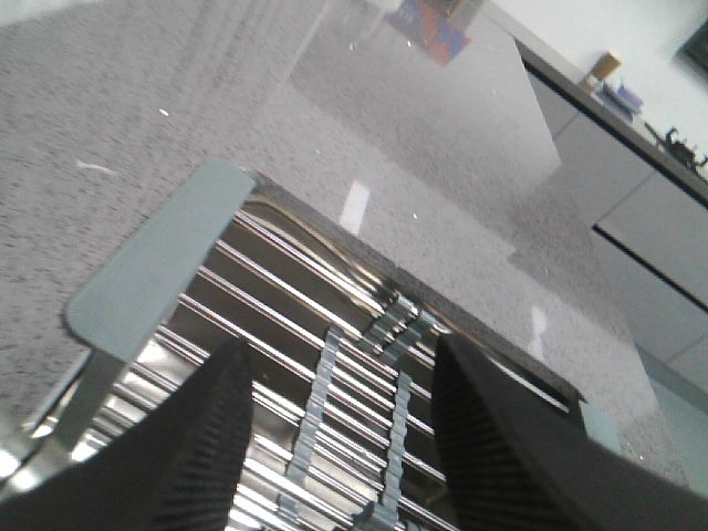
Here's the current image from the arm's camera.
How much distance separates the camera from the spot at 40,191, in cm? Roughly 28.3 centimetres from the viewpoint.
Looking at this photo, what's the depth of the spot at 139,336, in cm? The depth is 25.5 centimetres.
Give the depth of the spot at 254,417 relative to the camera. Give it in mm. It's roughly 358 millimetres from the lens.
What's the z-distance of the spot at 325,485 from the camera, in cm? Around 33.7 centimetres.
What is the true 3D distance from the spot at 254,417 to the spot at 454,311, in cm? Close to 18.6 centimetres.
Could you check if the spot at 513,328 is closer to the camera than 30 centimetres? no
